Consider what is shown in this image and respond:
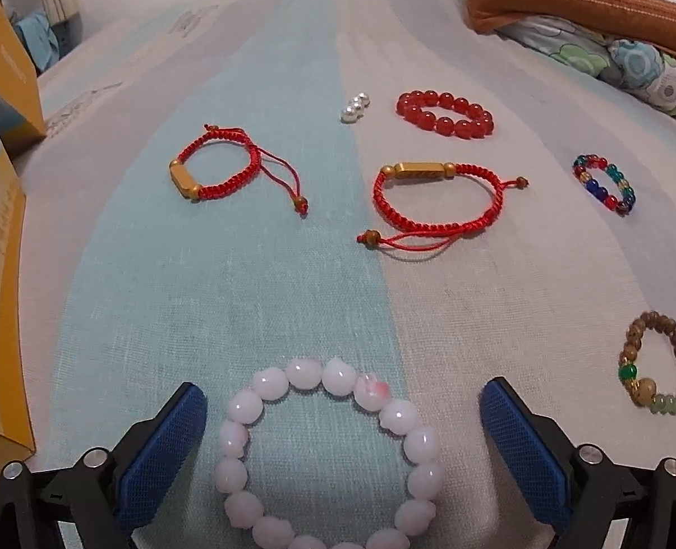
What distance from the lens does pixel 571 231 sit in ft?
0.508

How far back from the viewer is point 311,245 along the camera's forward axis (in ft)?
0.485

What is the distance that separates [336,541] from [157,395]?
0.077 meters

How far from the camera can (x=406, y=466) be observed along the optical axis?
92 millimetres

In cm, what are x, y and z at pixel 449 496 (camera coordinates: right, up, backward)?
(3.4, -6.7, -8.5)

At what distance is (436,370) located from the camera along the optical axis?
0.112 metres

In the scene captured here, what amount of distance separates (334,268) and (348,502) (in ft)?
0.290

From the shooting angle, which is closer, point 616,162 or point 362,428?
point 362,428

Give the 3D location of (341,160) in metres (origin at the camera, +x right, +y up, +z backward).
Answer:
(0.002, 0.065, -0.191)

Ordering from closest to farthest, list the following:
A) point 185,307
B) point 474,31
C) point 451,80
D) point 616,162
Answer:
1. point 185,307
2. point 616,162
3. point 451,80
4. point 474,31

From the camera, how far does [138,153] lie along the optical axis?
0.212 meters

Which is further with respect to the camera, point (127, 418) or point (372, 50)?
point (372, 50)

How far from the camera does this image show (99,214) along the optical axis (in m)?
0.168

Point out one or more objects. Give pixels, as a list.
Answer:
- red round-bead bracelet (445,112)
- pale pink round-bead bracelet (329,466)

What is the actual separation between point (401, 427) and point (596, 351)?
9.1 centimetres

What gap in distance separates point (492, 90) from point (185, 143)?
282mm

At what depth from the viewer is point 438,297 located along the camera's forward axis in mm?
131

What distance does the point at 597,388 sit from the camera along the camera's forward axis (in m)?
0.102
